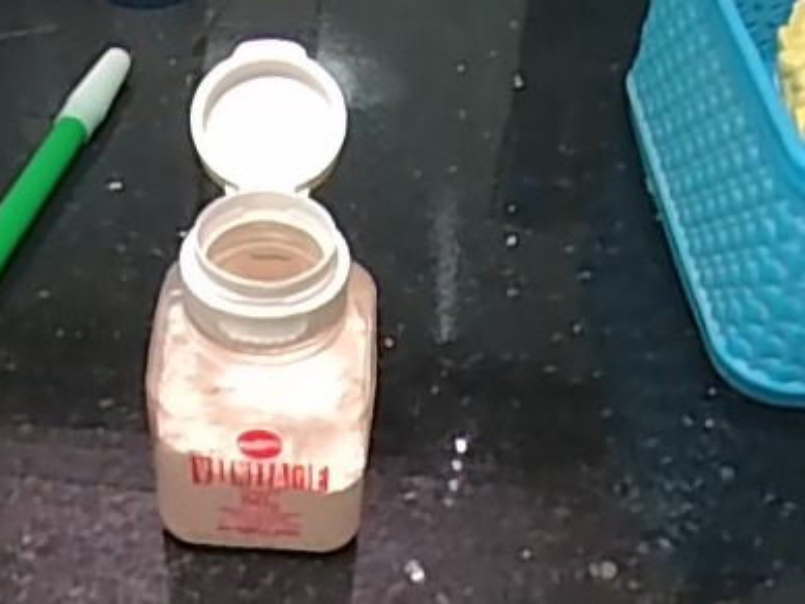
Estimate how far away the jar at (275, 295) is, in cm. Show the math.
Edge pixels: (262, 38), (262, 549)
Physical span ≈ 10.1 cm
Apparent span = 549 - 38 = 511 px
Focal length ≈ 1150 px
Depth = focal length × physical span / apparent span = 1150 × 10.1 / 511 = 22.7 cm
